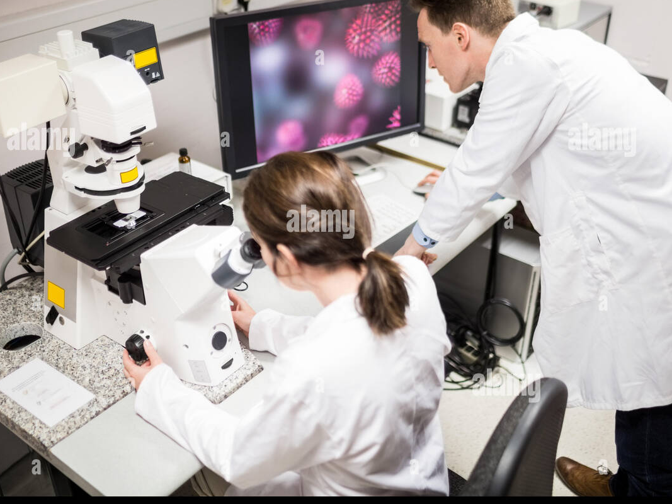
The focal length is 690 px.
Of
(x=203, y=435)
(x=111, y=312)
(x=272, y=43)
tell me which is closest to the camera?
(x=203, y=435)

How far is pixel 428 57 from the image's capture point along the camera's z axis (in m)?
1.83

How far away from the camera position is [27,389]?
1393mm

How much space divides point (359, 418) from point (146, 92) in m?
0.70

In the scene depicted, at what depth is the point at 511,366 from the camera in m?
2.49

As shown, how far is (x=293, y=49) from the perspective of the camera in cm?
191

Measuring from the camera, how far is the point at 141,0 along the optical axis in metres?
1.84

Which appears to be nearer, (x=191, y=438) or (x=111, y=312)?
(x=191, y=438)

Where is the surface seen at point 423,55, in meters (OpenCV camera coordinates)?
(0.28, -0.62, 2.18)

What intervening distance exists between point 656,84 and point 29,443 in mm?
2442

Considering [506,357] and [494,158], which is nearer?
[494,158]

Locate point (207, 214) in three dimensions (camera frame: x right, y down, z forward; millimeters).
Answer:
(-287, -84, 1531)

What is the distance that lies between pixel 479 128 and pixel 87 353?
3.25ft

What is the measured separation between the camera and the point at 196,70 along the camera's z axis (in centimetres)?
213

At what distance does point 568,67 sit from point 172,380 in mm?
1045

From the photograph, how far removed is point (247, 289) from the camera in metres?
1.74

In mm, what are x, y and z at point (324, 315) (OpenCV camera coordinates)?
(-18, 100, 1086)

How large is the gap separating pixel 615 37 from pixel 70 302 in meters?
2.52

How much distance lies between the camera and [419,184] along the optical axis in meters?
2.14

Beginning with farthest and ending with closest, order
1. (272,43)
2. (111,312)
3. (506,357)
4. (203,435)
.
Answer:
(506,357)
(272,43)
(111,312)
(203,435)

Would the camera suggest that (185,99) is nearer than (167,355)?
No

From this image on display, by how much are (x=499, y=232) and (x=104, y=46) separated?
1431 mm

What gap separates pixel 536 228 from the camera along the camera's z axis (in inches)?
65.9
